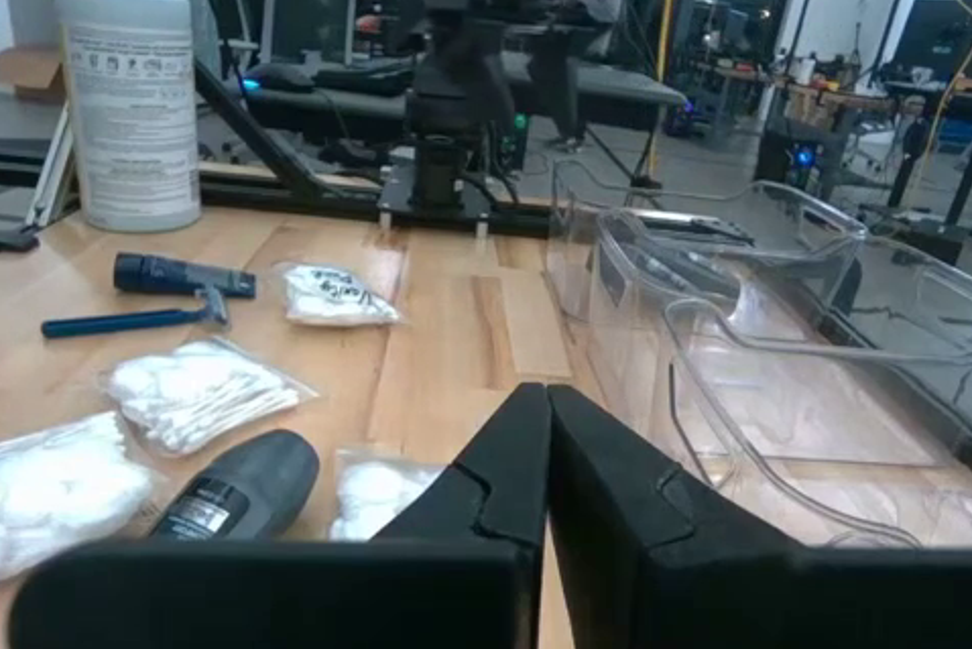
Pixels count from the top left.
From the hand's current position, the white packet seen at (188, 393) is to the left.
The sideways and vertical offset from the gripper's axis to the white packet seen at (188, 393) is 179 mm left and 122 mm down.
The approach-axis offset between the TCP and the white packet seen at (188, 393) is 224 mm.
